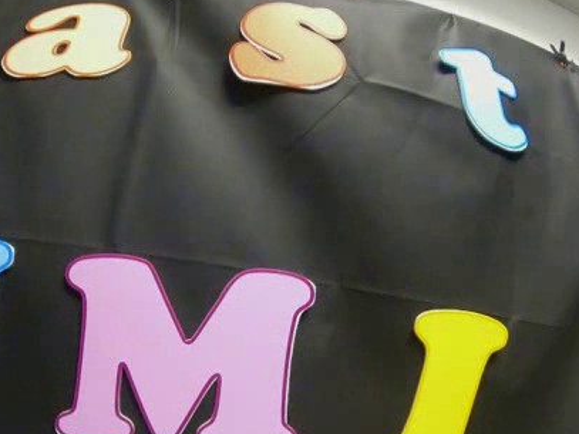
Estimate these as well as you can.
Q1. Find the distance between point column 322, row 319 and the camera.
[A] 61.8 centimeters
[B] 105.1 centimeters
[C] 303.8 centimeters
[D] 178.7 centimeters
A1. [A]

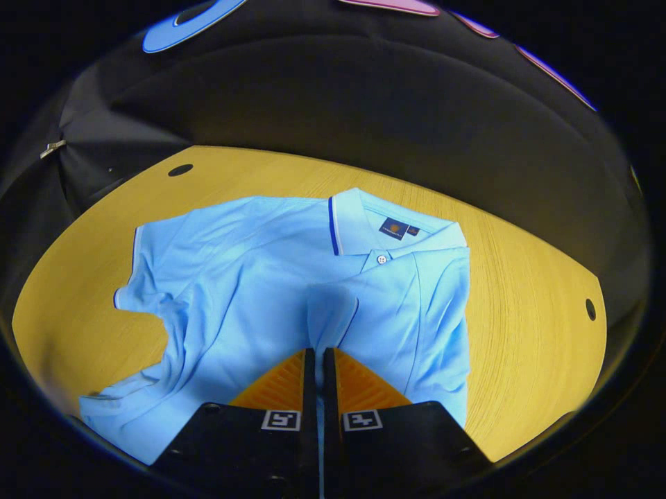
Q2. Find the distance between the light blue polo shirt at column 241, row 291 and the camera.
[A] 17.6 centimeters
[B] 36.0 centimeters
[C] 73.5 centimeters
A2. [A]

